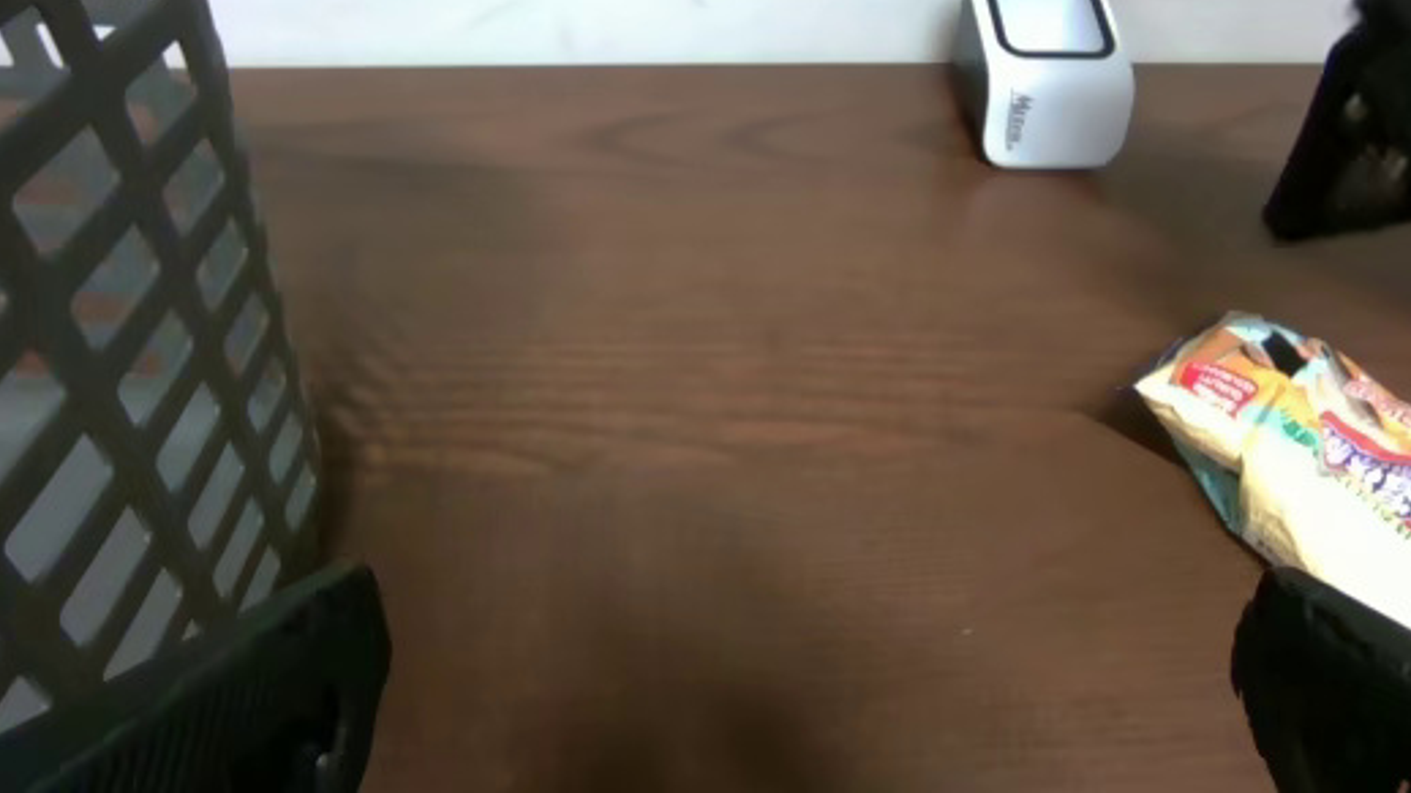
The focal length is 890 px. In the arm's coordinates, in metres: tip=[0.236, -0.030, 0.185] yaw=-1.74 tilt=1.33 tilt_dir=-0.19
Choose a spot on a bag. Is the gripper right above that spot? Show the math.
Bag: pixel (1401, 491)
Where the gripper would land: below the picture
Error right in the picture: about 0.227 m
Error up in the picture: about 0.149 m
Picture right, in the arm's axes = (cos(yaw), sin(yaw)) = (cos(-1.74), sin(-1.74)) = (-0.168, -0.986)
Picture up, in the arm's axes = (-sin(yaw), cos(yaw)) = (0.986, -0.168)
Move = error right * picture right + error up * picture up = 0.227 * (-0.168, -0.986) + 0.149 * (0.986, -0.168) = (0.109, -0.249) m
Target = tip + move = (0.236, -0.030) + (0.109, -0.249) = (0.345, -0.279) m
Length of the move = sqrt(0.109^2 + (-0.249)^2) = 0.272 m
Lined up (within 0.02 m)? 0.272 >= 0.02, so no
